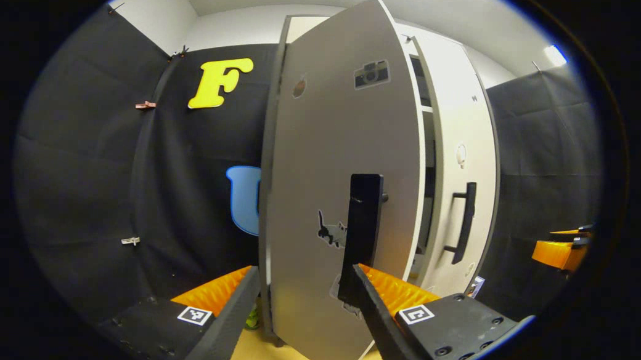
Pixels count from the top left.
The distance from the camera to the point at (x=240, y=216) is seventy-nine centimetres.
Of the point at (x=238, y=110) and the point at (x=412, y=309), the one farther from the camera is the point at (x=238, y=110).
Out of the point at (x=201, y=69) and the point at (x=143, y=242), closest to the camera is the point at (x=143, y=242).
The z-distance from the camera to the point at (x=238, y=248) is seventy-eight centimetres.
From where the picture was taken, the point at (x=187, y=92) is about seventy-four centimetres away.
